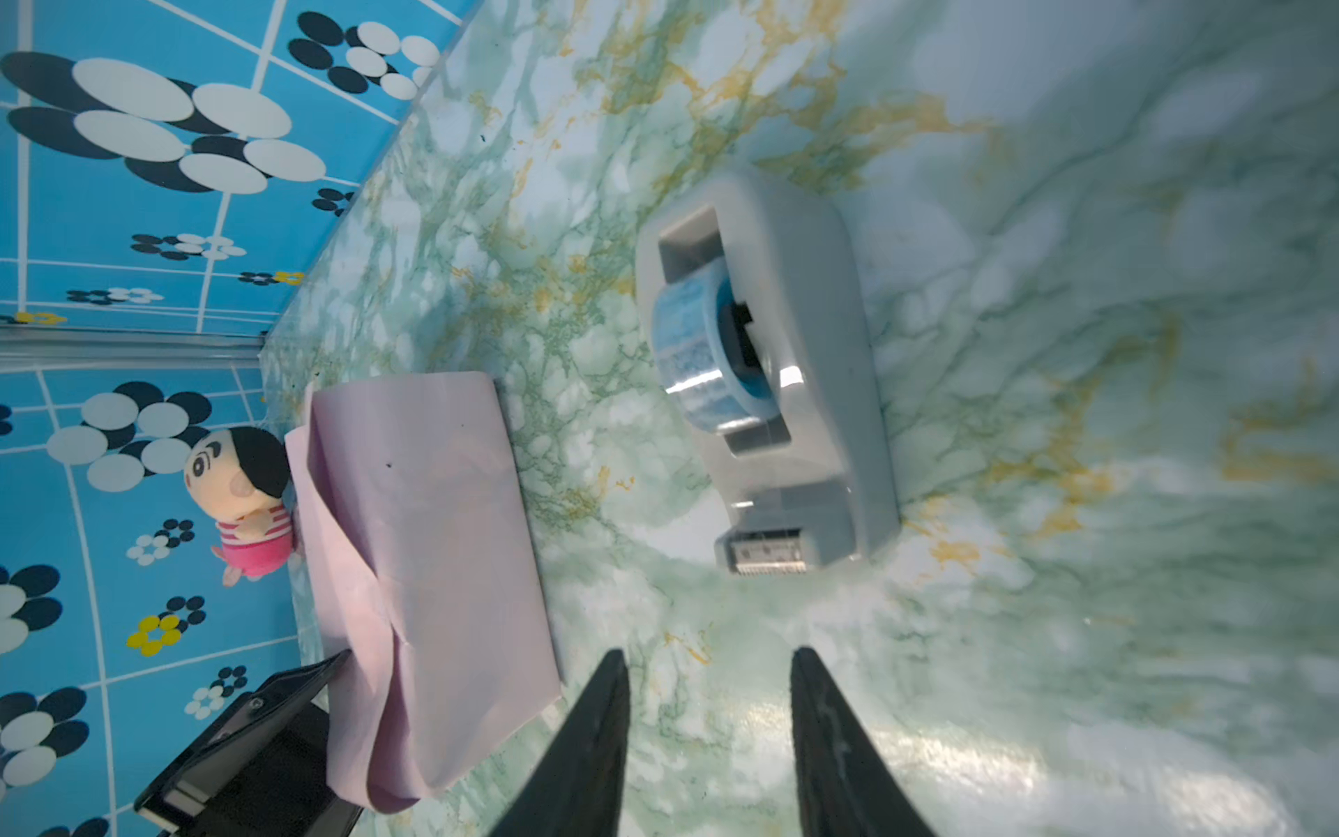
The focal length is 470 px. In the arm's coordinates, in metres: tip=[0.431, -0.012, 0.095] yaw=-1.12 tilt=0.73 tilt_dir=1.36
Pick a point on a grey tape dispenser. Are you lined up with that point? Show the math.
Grey tape dispenser: at (782, 364)
Spot straight below the gripper: (837, 557)
Offset right in the picture ≈ 0.000 m
Offset up in the picture ≈ 0.061 m
Picture right, in the arm's axes = (cos(yaw), sin(yaw)) = (cos(-1.12), sin(-1.12)) = (0.436, -0.900)
Picture up, in the arm's axes = (-sin(yaw), cos(yaw)) = (0.900, 0.436)
Move = offset right * picture right + offset up * picture up = 0.000 * (0.436, -0.900) + 0.061 * (0.900, 0.436) = (0.055, 0.027) m
New position = tip + move = (0.431, -0.012) + (0.055, 0.027) = (0.486, 0.015) m
Length of the move = sqrt(0.055^2 + 0.027^2) = 0.061 m
Lined up (within 0.02 m)? 0.061 >= 0.02, so no
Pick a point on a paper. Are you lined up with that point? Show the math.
Paper: at (427, 507)
Spot straight below the gripper: (837, 557)
Offset right in the picture ≈ -0.192 m
Offset up in the picture ≈ -0.002 m
Picture right, in the arm's axes = (cos(yaw), sin(yaw)) = (cos(-1.12), sin(-1.12)) = (0.436, -0.900)
Picture up, in the arm's axes = (-sin(yaw), cos(yaw)) = (0.900, 0.436)
Move = offset right * picture right + offset up * picture up = -0.192 * (0.436, -0.900) + (-0.002) * (0.900, 0.436) = (-0.086, 0.172) m
New position = tip + move = (0.431, -0.012) + (-0.086, 0.172) = (0.345, 0.160) m
Length of the move = sqrt((-0.086)^2 + 0.172^2) = 0.192 m
Lined up (within 0.02 m)? 0.192 >= 0.02, so no
